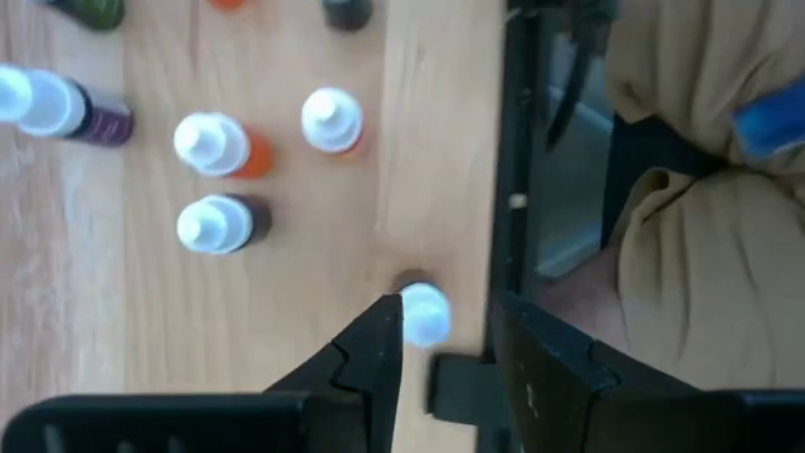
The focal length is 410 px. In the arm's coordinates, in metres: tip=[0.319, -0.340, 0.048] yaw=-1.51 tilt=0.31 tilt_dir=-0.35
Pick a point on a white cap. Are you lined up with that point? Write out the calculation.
White cap: at (331, 108)
Spot straight below the gripper: (426, 283)
Offset right in the image: about -0.029 m
Offset up in the image: about 0.051 m
Image right, in the arm's axes = (cos(yaw), sin(yaw)) = (cos(-1.51), sin(-1.51)) = (0.061, -0.998)
Image up, in the arm's axes = (-sin(yaw), cos(yaw)) = (0.998, 0.061)
Move = offset right * image right + offset up * image up = -0.029 * (0.061, -0.998) + 0.051 * (0.998, 0.061) = (0.049, 0.032) m
Goal = tip + move = (0.319, -0.340) + (0.049, 0.032) = (0.368, -0.308) m
Distance to move = sqrt(0.049^2 + 0.032^2) = 0.059 m
Lined up (within 0.02 m)? 0.059 >= 0.02, so no
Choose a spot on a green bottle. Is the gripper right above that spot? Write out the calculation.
Green bottle: at (93, 19)
Spot straight below the gripper: (426, 283)
Offset right in the image: about -0.108 m
Offset up in the image: about 0.087 m
Image right, in the arm's axes = (cos(yaw), sin(yaw)) = (cos(-1.51), sin(-1.51)) = (0.061, -0.998)
Image up, in the arm's axes = (-sin(yaw), cos(yaw)) = (0.998, 0.061)
Move = offset right * image right + offset up * image up = -0.108 * (0.061, -0.998) + 0.087 * (0.998, 0.061) = (0.080, 0.113) m
Goal = tip + move = (0.319, -0.340) + (0.080, 0.113) = (0.399, -0.227) m
Distance to move = sqrt(0.080^2 + 0.113^2) = 0.138 m
Lined up (within 0.02 m)? 0.138 >= 0.02, so no
